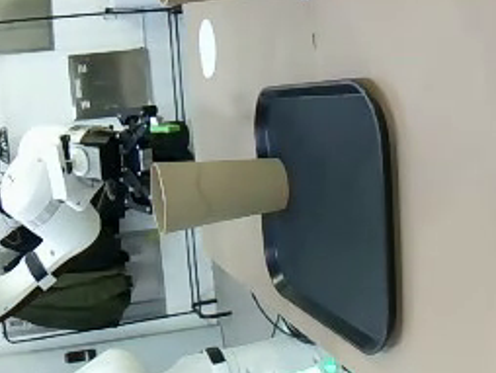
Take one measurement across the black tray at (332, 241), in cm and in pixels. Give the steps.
True span ≈ 26.2 cm
Edge pixels: (319, 84), (337, 332)
Span in pixels = √((337 − 319)² + (332 − 84)²) = 249 px
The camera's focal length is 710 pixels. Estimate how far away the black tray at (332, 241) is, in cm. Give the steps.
Depth = focal length × true span ÷ span in pixels = 710 × 26.2 ÷ 249 = 74.7 cm
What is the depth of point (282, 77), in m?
0.839
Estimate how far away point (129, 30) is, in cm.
451.8
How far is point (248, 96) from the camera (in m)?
0.968
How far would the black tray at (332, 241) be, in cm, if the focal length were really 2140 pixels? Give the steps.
Depth = focal length × true span ÷ span in pixels = 2140 × 26.2 ÷ 249 = 225.2 cm
